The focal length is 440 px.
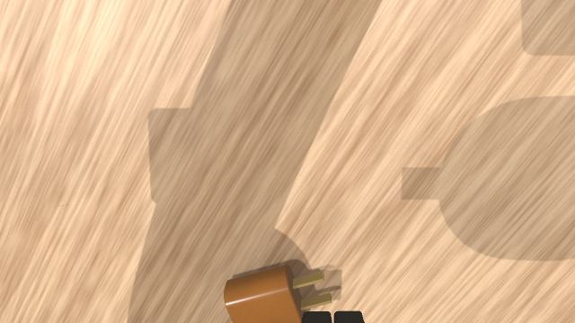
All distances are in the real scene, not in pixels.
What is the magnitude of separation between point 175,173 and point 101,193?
0.125 feet

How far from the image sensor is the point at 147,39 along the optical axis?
187 mm

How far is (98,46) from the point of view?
189 mm

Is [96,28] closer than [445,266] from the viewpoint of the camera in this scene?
Yes

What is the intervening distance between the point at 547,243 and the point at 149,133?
0.20 metres

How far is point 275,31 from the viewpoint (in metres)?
0.18

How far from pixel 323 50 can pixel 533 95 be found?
0.301ft

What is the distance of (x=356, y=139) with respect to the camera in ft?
0.65

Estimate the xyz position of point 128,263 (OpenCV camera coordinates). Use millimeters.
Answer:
(-81, 52, 224)

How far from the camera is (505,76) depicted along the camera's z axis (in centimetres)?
18.7

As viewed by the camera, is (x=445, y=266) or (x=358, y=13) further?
(x=445, y=266)

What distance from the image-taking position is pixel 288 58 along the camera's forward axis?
0.615 ft

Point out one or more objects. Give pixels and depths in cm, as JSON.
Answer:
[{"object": "plug", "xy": [271, 296], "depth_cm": 20.4}]

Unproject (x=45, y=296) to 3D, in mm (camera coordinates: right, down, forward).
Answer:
(-127, 71, 232)

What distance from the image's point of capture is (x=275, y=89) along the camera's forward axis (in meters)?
0.19

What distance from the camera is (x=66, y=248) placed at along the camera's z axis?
222 millimetres

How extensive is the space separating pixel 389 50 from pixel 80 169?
151 mm
